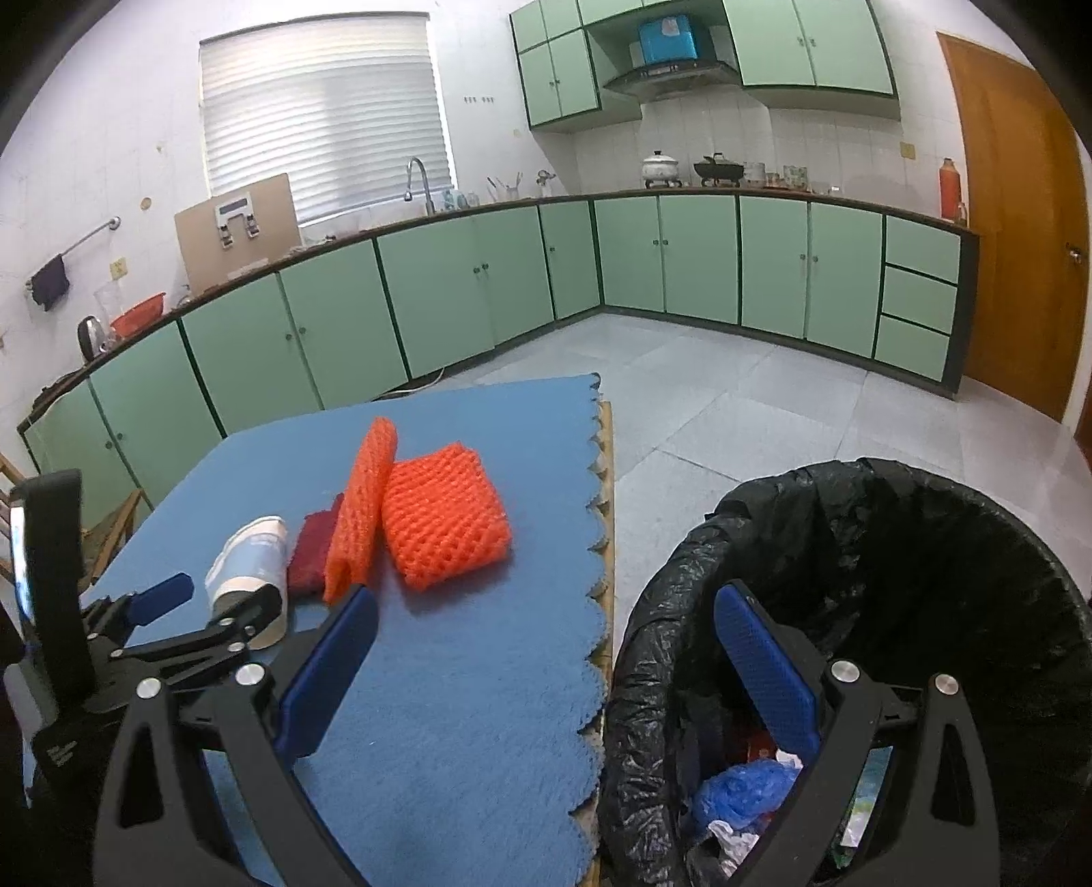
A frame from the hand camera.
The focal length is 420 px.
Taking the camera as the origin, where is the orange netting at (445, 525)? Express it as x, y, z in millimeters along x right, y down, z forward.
(-57, 34, 226)
